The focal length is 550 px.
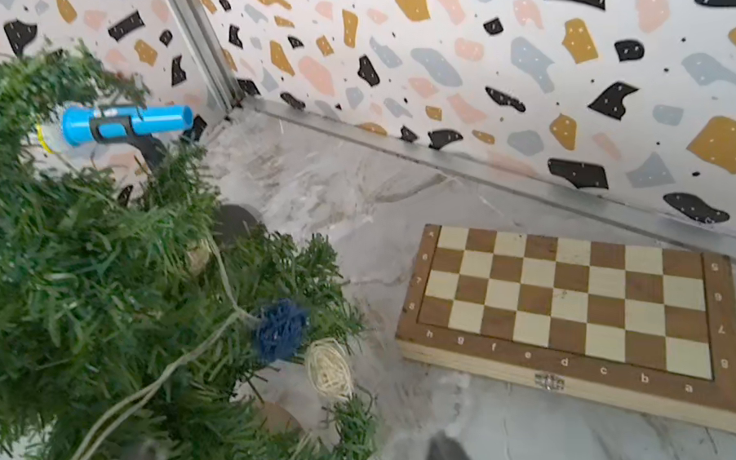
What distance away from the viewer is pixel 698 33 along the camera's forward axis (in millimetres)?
430

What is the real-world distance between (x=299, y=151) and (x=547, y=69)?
32.6cm

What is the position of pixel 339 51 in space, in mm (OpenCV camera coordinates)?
(-38, -208, 659)

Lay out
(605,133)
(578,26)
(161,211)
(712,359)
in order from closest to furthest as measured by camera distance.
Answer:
(161,211) → (712,359) → (578,26) → (605,133)

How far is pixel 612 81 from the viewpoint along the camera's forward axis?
49.5 cm

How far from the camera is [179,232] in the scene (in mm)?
234

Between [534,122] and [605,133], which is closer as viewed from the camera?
[605,133]

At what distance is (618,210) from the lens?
1.884 feet

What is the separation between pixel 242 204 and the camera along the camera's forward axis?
681mm

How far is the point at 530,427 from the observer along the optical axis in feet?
1.508

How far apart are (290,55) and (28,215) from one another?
54.6 cm

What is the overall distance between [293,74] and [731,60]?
1.611ft

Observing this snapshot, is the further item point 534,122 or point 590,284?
point 534,122

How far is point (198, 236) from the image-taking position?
0.800ft

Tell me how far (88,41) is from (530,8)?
0.541 meters

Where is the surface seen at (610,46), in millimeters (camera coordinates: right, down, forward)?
(198, -145, 473)

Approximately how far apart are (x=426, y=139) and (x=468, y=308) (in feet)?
0.836

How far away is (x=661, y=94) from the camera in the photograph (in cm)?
48.1

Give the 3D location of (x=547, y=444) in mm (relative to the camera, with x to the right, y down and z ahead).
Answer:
(128, 144, 452)

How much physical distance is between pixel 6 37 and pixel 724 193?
758 millimetres

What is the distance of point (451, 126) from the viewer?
25.41 inches

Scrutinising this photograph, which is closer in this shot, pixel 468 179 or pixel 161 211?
pixel 161 211

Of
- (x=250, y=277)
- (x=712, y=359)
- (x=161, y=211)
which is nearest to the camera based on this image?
(x=161, y=211)
